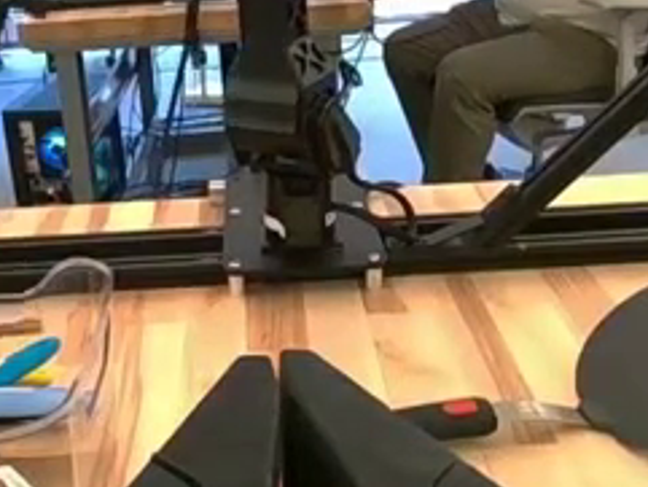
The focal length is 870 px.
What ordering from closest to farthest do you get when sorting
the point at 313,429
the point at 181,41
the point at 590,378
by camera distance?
1. the point at 313,429
2. the point at 590,378
3. the point at 181,41

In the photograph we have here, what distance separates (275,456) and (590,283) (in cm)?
63.1

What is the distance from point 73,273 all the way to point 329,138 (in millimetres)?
226

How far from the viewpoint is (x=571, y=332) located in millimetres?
616

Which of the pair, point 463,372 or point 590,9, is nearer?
point 463,372

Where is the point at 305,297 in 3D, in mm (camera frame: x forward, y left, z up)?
(665, 17, -41)

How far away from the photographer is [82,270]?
67.4 cm

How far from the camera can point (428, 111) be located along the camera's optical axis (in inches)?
81.89

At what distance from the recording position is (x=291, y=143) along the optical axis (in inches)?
25.20

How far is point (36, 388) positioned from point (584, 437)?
0.305 m

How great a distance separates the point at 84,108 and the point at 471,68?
849 millimetres

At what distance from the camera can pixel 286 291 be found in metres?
0.675

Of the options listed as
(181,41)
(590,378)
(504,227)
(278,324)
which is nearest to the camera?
(590,378)

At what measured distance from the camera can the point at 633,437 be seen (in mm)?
498

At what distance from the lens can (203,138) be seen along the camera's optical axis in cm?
295.3

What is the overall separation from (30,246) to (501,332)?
1.288 feet

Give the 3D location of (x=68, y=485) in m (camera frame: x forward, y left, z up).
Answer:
(0.469, 0.142, -0.135)

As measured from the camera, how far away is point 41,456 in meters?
0.472

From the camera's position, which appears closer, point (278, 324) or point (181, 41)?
point (278, 324)

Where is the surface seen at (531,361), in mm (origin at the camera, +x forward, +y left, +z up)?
(582, -130, -76)

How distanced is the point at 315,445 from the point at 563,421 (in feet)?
1.522

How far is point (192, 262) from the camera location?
69.0cm

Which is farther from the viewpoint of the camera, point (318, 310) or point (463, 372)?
point (318, 310)
